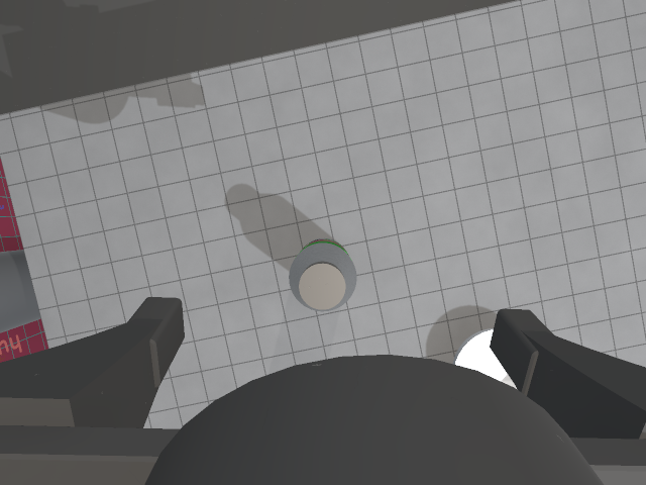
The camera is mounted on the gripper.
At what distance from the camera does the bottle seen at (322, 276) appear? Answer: 0.26m
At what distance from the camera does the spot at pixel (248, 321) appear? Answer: 0.39m
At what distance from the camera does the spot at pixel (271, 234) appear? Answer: 0.39m
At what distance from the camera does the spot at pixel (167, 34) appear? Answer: 1.25m
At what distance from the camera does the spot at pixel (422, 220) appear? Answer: 0.39m
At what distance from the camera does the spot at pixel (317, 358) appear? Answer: 0.39m
